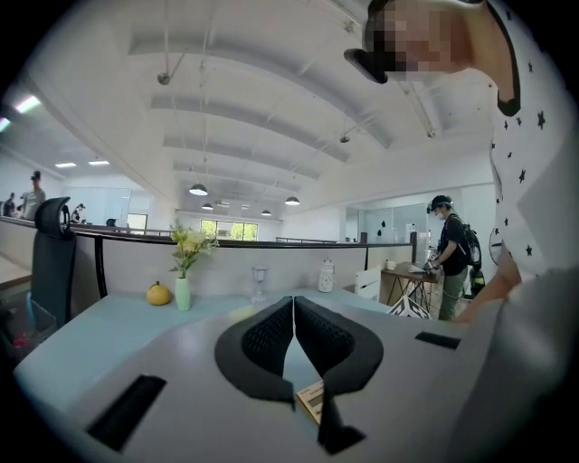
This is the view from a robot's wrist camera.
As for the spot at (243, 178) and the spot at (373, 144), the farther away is the spot at (243, 178).
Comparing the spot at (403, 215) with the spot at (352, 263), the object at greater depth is the spot at (403, 215).
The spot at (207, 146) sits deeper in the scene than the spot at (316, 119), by 2.4 feet.
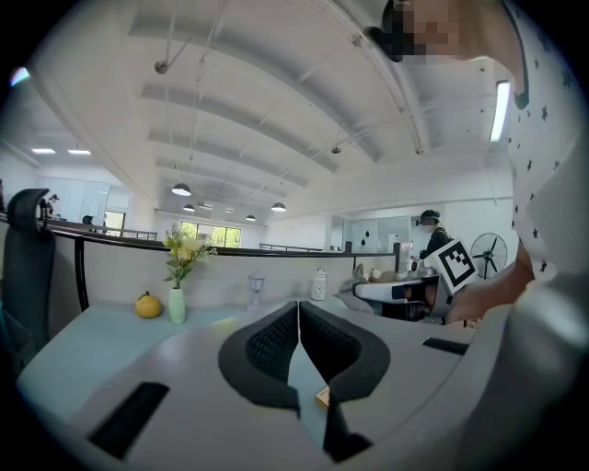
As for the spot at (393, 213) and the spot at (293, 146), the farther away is the spot at (393, 213).
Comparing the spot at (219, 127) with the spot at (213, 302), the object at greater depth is the spot at (219, 127).
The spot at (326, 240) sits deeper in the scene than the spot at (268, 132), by 6.3 feet.
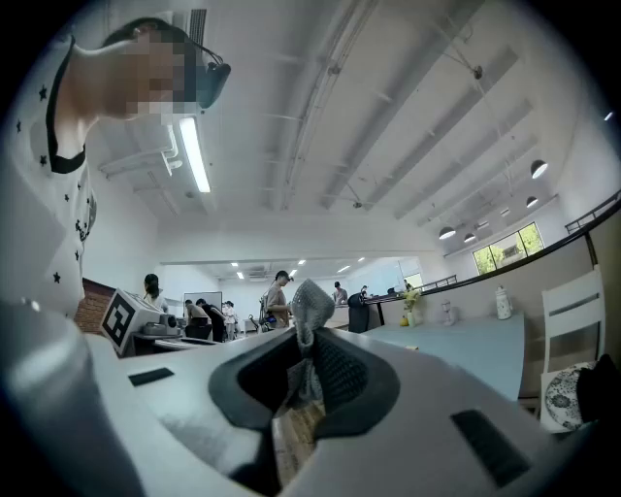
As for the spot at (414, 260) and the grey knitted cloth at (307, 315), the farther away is the spot at (414, 260).
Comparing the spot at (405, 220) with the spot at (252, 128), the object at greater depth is the spot at (405, 220).
